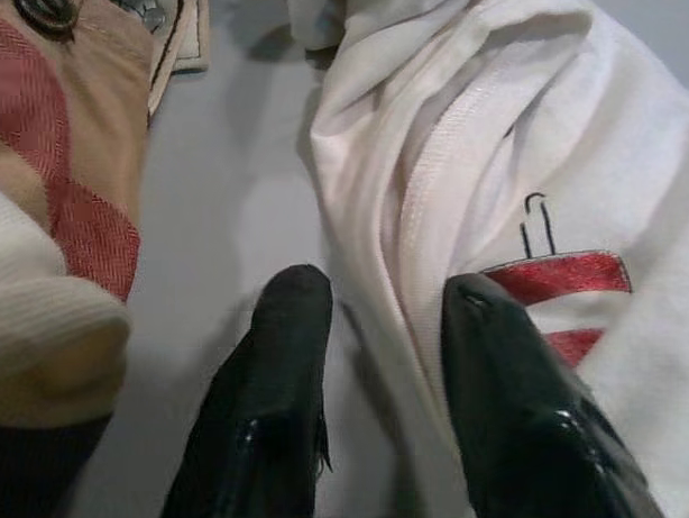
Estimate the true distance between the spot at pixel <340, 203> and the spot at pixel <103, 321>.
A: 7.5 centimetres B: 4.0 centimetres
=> A
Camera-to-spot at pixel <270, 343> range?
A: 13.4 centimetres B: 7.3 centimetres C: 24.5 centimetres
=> B
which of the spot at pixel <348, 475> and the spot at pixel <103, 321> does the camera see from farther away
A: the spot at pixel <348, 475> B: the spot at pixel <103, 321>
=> A
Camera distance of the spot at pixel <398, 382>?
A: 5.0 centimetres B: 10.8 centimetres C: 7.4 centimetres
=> B
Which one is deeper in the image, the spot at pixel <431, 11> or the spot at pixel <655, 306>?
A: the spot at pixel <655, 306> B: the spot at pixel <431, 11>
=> B
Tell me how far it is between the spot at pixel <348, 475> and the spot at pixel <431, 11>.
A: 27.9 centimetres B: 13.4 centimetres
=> B
